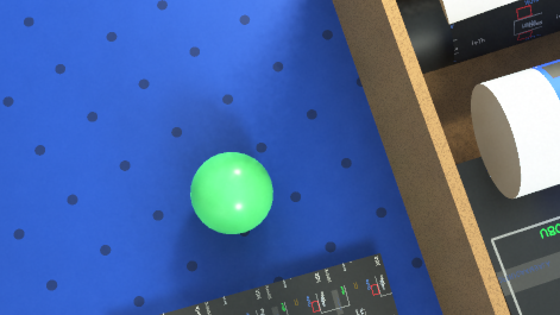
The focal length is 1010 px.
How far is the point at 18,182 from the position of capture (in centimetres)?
87.0

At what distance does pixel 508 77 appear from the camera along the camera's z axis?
0.724m

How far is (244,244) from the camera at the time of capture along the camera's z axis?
848 mm

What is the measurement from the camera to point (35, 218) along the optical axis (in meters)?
0.862

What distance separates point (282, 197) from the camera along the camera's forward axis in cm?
85.6

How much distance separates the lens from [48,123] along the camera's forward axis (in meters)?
0.882

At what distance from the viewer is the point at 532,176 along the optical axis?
0.705m
